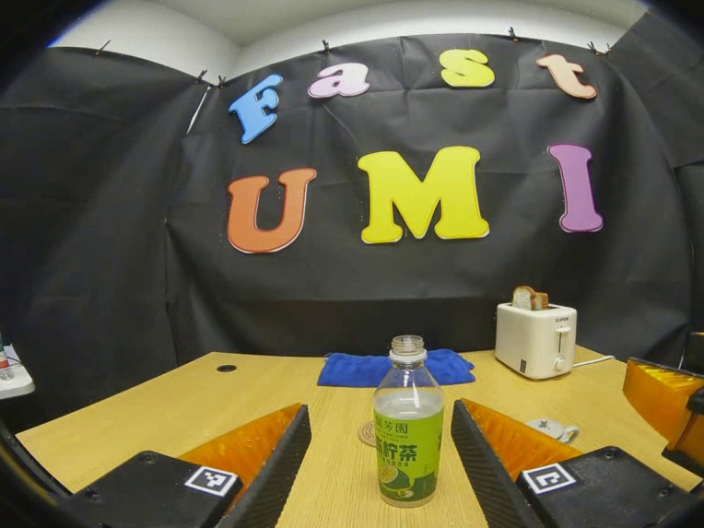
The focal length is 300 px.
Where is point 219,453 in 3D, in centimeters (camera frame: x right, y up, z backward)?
(-5.3, -7.9, -7.9)

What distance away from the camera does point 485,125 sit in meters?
0.70

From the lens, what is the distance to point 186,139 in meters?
0.91

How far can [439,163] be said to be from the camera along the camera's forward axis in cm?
72.2

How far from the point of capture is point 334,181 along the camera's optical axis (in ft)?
2.63

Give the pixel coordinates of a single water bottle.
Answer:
(407,438)

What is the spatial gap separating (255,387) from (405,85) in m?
1.05

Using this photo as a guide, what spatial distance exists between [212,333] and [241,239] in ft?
1.14

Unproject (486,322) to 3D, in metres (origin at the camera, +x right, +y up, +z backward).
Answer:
(0.342, -0.168, -0.669)

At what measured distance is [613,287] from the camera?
0.57 metres

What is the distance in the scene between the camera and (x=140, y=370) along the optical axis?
65.5 cm

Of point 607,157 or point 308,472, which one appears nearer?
point 308,472

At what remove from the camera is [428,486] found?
170 millimetres

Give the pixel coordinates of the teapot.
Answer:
[553, 428]

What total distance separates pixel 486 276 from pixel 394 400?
570mm

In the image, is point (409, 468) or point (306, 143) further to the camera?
point (306, 143)

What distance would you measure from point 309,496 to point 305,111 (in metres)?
1.09

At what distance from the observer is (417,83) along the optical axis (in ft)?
2.51

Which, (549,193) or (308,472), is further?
(549,193)
